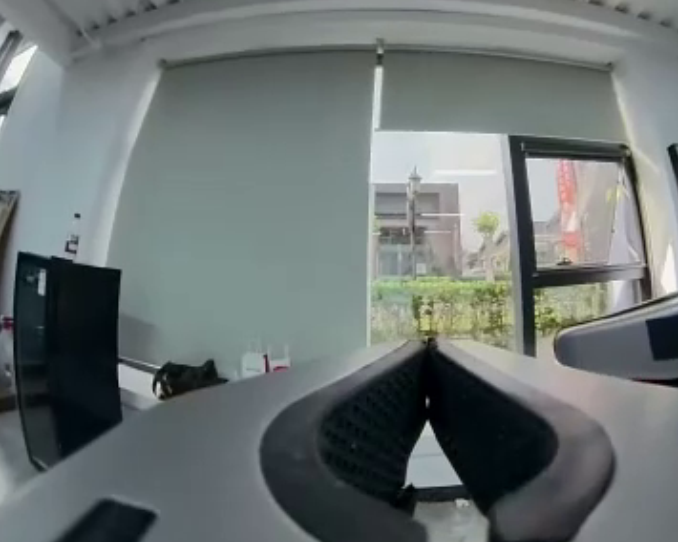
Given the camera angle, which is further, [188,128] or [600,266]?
[188,128]

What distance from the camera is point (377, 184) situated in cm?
171.6

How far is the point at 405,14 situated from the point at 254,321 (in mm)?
2177

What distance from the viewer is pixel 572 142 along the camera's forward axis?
1.374 metres

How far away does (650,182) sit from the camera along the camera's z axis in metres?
1.113

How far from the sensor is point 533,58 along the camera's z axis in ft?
4.506

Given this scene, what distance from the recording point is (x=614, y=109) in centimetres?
124.3

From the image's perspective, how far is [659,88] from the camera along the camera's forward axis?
0.943 meters

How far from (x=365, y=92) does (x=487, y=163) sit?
0.951 metres

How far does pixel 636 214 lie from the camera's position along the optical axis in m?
1.256

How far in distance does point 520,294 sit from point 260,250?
1.575 metres

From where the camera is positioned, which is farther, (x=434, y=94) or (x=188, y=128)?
(x=188, y=128)

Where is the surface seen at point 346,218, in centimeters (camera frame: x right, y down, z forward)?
(3.8, -30.5, 170.5)

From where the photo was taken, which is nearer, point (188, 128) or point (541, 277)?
point (541, 277)

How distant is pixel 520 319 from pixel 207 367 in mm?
1871

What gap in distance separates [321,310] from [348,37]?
182.4cm

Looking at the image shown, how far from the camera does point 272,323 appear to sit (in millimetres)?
1788

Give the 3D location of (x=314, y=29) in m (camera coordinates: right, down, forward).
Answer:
(-0.282, -1.616, 1.601)

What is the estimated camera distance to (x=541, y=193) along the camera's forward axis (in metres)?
1.491

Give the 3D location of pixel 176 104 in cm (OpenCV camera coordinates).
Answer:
(-134.5, -119.6, 200.3)

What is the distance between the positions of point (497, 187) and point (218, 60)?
2.334 metres
